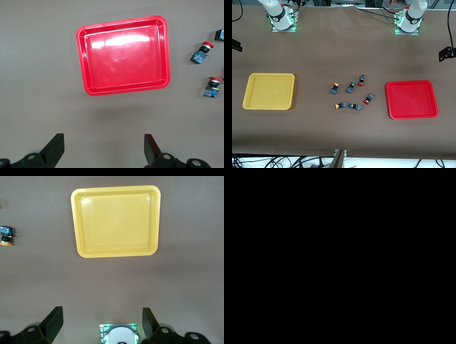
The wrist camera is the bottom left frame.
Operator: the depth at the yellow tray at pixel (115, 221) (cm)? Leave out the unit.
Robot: 55.3
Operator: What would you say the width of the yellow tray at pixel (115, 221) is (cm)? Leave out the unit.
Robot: 33.4
